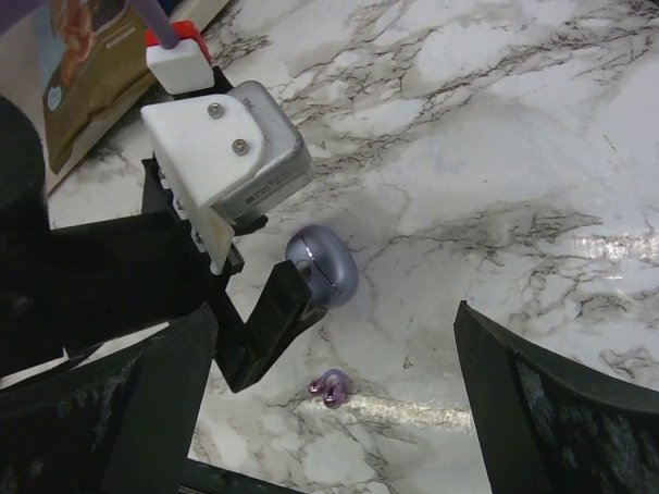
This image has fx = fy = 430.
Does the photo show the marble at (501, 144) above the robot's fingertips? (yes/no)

yes

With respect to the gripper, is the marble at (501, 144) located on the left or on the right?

right

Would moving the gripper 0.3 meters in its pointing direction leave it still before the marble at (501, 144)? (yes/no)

no

